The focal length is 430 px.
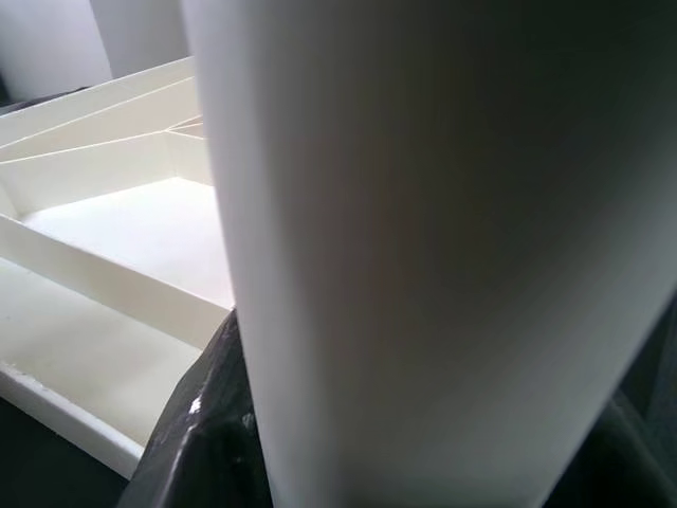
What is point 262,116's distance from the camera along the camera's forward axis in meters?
0.050

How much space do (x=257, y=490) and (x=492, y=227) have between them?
50 mm

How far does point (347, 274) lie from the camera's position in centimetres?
5.3

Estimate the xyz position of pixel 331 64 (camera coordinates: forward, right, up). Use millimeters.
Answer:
(44, -1, 19)

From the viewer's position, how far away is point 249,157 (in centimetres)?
5.3

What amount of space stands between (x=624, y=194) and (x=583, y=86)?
1.5 centimetres

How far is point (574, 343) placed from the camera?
5.8 centimetres

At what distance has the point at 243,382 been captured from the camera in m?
0.063

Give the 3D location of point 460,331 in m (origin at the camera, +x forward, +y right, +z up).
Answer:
(0.054, 0.015, -0.010)

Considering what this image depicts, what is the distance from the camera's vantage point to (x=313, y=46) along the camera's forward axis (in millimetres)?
44

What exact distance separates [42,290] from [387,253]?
0.223 m

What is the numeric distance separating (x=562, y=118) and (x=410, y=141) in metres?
0.015

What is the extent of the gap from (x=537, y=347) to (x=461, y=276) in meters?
0.016

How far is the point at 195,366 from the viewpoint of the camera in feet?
0.226

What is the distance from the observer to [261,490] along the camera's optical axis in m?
0.063

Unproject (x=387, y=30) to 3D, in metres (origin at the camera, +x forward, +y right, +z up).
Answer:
(0.041, 0.005, 0.021)

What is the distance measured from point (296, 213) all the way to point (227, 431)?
0.104 ft

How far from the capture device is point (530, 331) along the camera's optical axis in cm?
5.5
